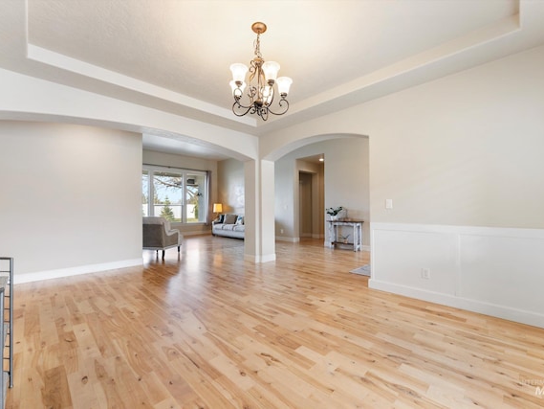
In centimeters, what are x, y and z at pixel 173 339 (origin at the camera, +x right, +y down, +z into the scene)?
(-86, 118, 221)

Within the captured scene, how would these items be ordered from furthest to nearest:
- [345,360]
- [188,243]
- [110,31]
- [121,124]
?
[188,243], [121,124], [110,31], [345,360]

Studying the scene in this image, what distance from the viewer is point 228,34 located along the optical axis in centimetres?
234

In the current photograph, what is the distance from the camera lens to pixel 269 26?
225cm

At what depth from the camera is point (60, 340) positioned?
2.20 meters

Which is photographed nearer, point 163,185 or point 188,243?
point 188,243

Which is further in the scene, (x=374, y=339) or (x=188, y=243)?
(x=188, y=243)

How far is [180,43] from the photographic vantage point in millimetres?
2467

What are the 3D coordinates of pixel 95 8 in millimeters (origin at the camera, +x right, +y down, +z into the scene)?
(-1416, -1569, 2019)

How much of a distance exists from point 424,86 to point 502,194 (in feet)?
4.88

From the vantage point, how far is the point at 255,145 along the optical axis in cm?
521

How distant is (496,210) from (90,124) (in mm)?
4936

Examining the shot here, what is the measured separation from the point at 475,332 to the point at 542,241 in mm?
1070

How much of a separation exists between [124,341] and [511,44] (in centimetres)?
437

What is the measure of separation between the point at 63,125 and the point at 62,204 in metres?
1.33

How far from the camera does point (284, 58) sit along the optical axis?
2752 millimetres

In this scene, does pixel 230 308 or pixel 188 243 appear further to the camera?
pixel 188 243

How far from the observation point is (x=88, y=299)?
10.5ft

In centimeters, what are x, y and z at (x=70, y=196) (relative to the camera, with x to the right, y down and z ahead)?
(-347, -13, 434)

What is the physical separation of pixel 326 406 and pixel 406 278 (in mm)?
2250

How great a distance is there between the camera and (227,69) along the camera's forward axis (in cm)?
295

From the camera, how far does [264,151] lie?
511 centimetres

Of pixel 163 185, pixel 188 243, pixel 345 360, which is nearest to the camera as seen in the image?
pixel 345 360
